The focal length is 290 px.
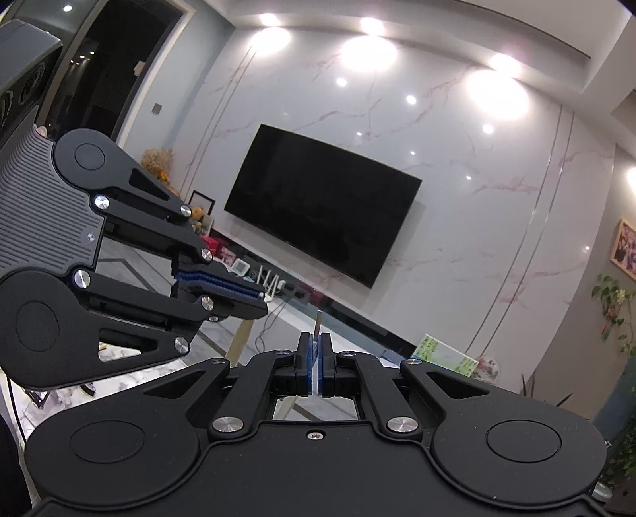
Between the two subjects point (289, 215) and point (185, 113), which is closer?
point (289, 215)

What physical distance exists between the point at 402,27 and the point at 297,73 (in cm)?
88.7

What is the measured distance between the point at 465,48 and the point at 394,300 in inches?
67.52

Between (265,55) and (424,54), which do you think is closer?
(424,54)

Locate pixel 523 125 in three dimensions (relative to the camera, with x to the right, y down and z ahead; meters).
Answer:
(1.265, -0.861, 1.332)

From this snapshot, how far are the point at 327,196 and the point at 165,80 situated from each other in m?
2.075

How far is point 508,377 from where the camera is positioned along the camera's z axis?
143.5cm

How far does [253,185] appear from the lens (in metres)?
1.980

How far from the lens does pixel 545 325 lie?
1343 mm

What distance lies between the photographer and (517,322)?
1422 mm

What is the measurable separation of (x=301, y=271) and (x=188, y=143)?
5.423ft

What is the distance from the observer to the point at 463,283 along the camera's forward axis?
61.27 inches

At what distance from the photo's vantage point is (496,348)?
1.475 metres

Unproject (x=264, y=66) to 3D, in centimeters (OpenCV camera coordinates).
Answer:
(-43.8, -170.6, 209.1)

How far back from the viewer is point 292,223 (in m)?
1.869

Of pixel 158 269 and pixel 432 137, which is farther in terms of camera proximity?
pixel 158 269

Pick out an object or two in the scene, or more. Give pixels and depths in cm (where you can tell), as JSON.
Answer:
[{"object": "beige shoelace", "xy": [240, 340]}, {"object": "black TV", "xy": [321, 227], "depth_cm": 179.3}, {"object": "low white cabinet", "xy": [342, 317], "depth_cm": 187.2}]

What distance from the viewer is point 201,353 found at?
156.5 cm
